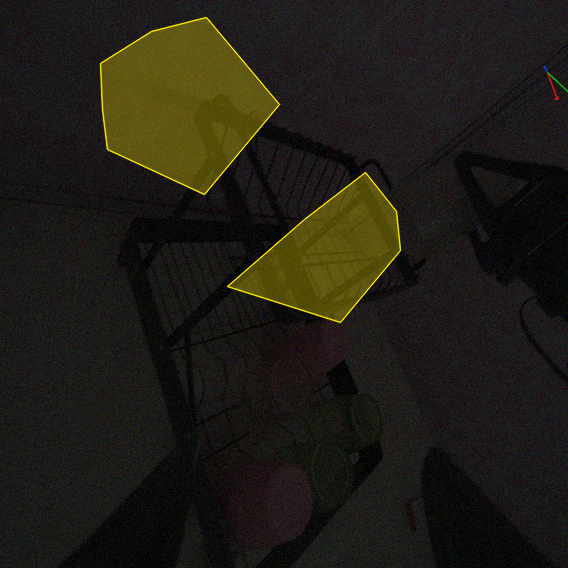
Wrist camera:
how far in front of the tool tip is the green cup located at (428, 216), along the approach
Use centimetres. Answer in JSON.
{"result_cm": 23.0}
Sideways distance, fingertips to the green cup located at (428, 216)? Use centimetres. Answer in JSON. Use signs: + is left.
{"left_cm": -12.0}
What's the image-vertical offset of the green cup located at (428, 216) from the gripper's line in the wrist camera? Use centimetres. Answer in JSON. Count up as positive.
{"up_cm": 0.8}
